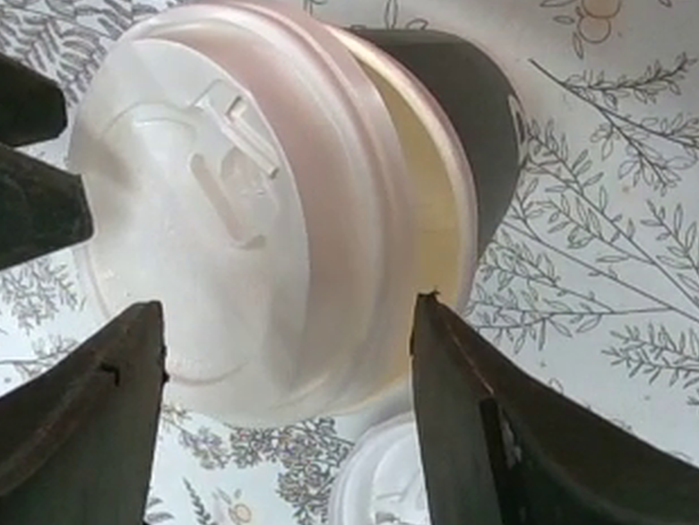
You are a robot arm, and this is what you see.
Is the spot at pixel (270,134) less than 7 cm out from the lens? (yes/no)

No.

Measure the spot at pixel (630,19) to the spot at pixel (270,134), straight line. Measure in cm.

Around 13.5 cm, point to point.

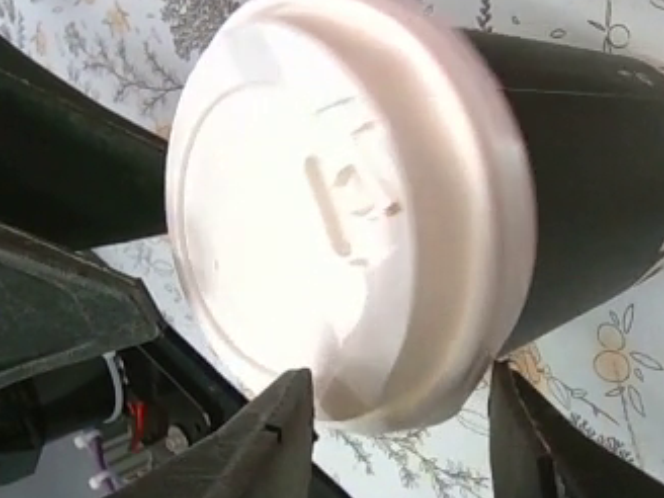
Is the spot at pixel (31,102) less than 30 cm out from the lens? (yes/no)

Yes.

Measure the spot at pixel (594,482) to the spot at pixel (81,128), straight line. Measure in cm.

Around 16.4 cm, point to point.

